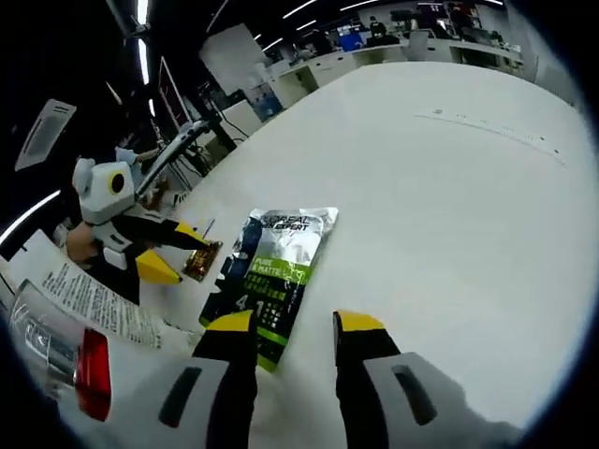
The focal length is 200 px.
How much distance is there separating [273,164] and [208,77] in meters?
4.250

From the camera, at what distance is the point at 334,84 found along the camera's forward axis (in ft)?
1.853

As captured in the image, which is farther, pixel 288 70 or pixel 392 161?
pixel 288 70

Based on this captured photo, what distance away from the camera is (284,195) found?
25.2 cm

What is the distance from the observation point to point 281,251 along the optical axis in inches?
7.55

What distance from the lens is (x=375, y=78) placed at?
17.70 inches

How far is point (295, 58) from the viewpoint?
2.983m

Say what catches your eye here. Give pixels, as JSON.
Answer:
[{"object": "red-capped bottle", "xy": [80, 369]}]

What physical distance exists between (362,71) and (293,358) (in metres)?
0.883

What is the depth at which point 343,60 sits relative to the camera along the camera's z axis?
165.5 centimetres

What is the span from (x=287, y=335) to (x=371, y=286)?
7.2 centimetres

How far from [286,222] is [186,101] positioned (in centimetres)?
48.0

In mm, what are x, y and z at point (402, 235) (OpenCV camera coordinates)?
(85, 8, 142)

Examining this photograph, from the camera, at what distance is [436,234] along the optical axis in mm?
127

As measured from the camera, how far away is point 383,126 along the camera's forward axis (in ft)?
0.827

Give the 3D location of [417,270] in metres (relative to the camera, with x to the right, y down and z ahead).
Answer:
(0.086, 0.032, 0.120)

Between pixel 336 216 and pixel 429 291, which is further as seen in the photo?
pixel 336 216

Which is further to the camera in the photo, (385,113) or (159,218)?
(385,113)
